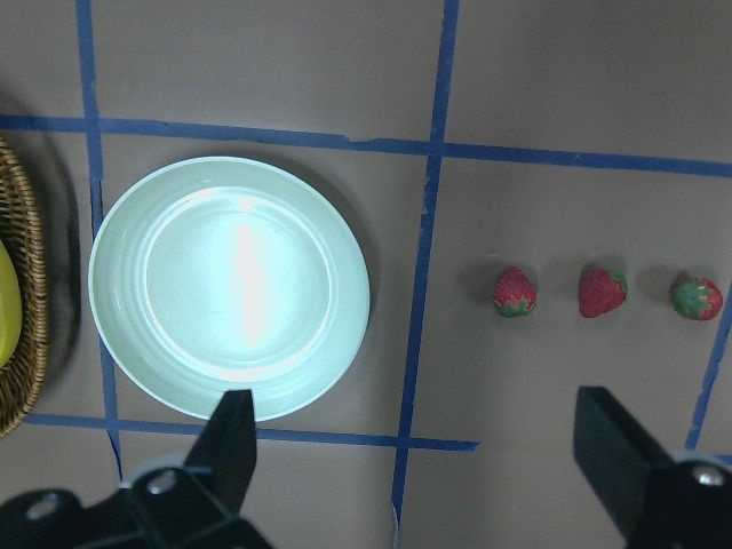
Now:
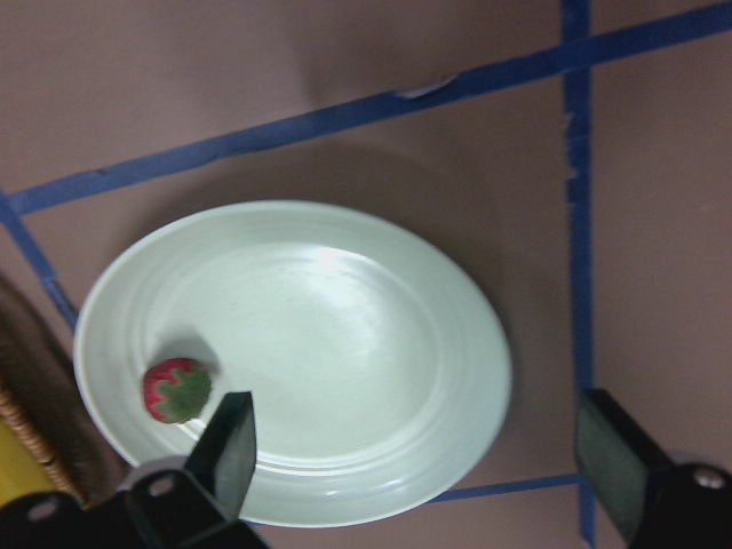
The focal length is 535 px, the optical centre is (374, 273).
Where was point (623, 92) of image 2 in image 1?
[457, 174]
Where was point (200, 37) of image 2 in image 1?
[254, 75]
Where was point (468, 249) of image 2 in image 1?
[359, 240]
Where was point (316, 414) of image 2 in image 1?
[230, 330]
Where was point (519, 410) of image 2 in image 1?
[364, 368]
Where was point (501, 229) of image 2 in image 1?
[380, 232]
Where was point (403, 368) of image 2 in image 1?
[299, 308]
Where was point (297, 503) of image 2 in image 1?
[191, 401]
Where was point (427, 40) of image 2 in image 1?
[367, 116]
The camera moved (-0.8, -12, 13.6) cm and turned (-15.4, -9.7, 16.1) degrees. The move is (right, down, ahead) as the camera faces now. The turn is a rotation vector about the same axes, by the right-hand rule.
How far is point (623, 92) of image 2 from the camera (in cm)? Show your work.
Match in image 1: (457, 174)
Lens distortion: small
Without the rotation = (457, 174) rotated by (15.4, 9.7, -16.1) degrees = (508, -29)
Parallax in y = -29 - 92 = -121 px
Pixels from centre = -29 - 273 = -302 px
Depth = (focal length * move down - pixels from centre * move ahead) / parallax = (535 * (-12) - (-302) * 13.6) / (-121) = (-6420 - (-4107.2)) / (-121) = -2312.8 / (-121) = 19.1 cm
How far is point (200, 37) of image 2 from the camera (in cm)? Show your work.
Match in image 1: (254, 75)
Lens distortion: small
Without the rotation = (254, 75) rotated by (15.4, 9.7, -16.1) degrees = (259, -63)
Parallax in y = -63 - 37 = -100 px
Pixels from centre = -63 - 273 = -336 px
Depth = (focal length * move down - pixels from centre * move ahead) / parallax = (535 * (-12) - (-336) * 13.6) / (-100) = (-6420 - (-4569.6)) / (-100) = -1850.4 / (-100) = 18.5 cm
